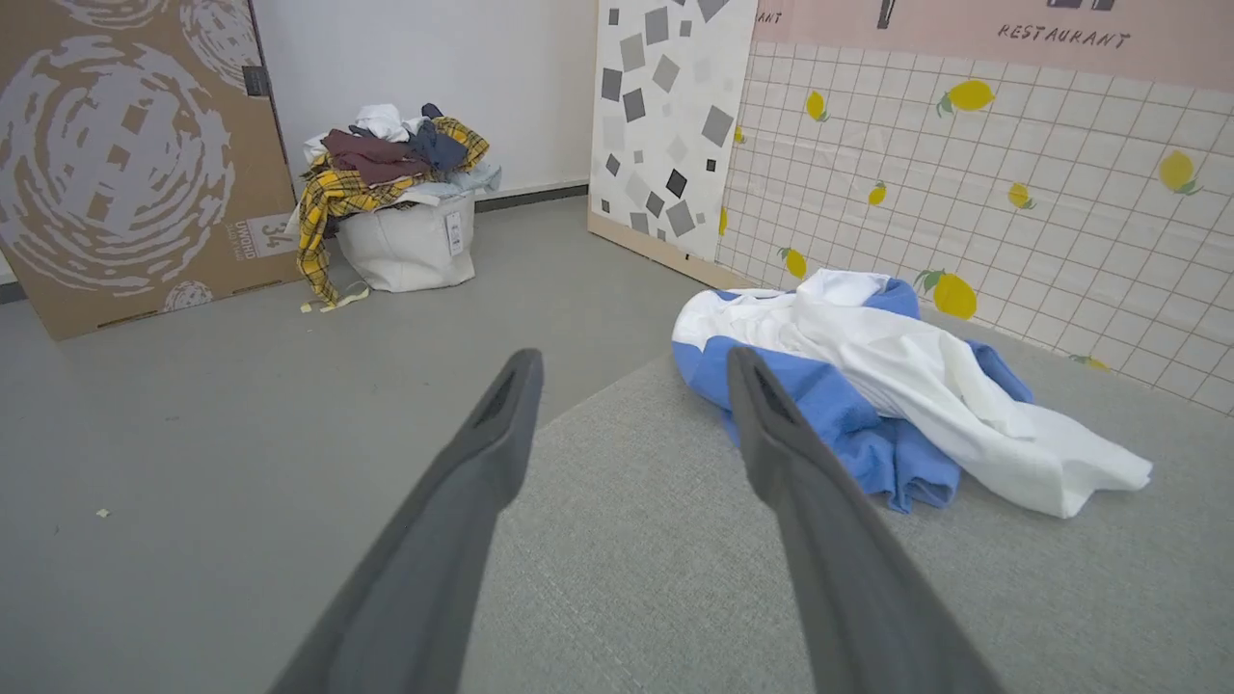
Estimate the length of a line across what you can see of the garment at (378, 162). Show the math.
True size ~ 22.1 cm
Edges: (329, 152), (426, 173)
Size in the image = sqrt((426 - 329)**2 + (173 - 152)**2) = 99 px
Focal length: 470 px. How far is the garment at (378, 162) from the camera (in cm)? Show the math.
Depth = focal length * true size / size in the image = 470 * 22.1 / 99 = 104.9 cm
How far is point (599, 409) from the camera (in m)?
0.361
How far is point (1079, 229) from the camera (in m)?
0.748
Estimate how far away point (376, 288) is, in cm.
131.8
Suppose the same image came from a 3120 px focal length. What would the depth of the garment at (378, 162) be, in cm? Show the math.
Depth = focal length * true size / size in the image = 3120 * 22.1 / 99 = 696.5 cm
